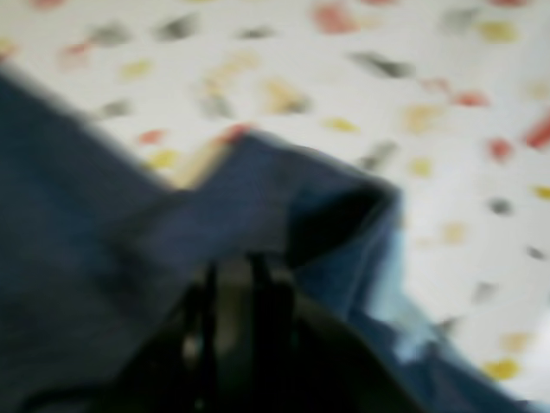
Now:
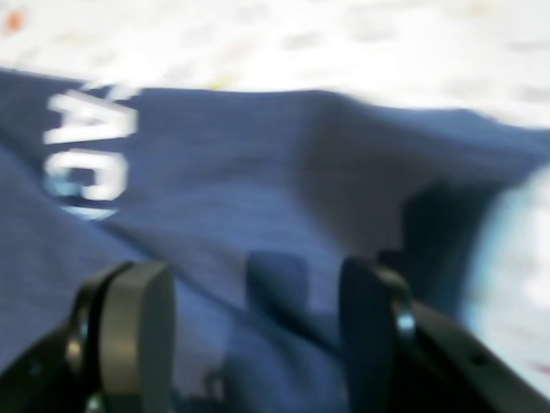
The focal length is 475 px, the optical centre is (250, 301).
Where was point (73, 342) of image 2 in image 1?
on the gripper
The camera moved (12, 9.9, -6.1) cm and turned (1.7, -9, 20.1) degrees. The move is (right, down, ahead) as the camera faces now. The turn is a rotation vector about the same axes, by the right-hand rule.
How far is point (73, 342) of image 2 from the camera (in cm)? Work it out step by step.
Same point in image 1: it moves with the camera, so can't triangulate
Depth by eye ≈ 8.3 cm
